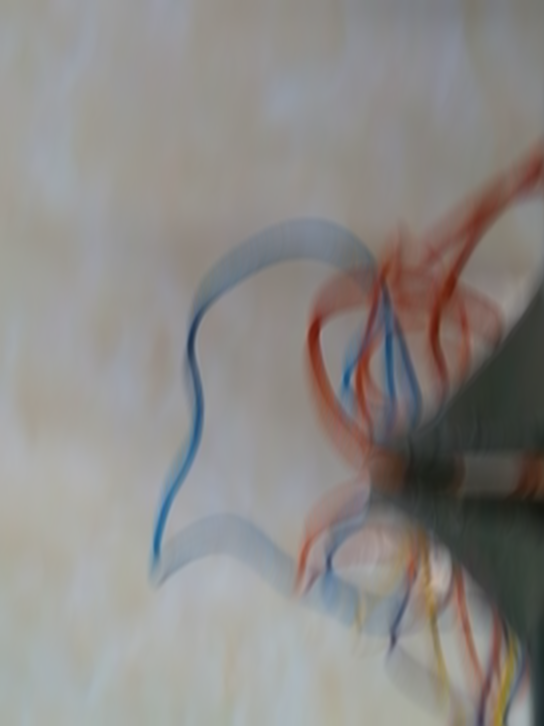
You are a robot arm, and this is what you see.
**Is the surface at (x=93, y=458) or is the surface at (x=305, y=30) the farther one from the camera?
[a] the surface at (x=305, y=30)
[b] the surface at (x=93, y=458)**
[b] the surface at (x=93, y=458)

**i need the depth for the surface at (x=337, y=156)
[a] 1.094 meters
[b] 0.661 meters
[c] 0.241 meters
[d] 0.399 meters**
[c] 0.241 meters

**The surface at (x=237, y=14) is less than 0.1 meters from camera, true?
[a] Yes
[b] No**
[b] No

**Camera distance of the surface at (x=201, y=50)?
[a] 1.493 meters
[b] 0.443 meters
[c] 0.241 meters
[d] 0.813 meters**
[c] 0.241 meters

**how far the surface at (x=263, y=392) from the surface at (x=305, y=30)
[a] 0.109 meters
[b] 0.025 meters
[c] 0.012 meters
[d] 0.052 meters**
[a] 0.109 meters

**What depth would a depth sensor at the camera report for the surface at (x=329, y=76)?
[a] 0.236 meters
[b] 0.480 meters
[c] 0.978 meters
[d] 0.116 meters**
[a] 0.236 meters

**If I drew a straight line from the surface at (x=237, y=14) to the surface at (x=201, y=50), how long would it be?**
0.014 meters

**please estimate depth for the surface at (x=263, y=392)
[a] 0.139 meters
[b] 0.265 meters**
[b] 0.265 meters

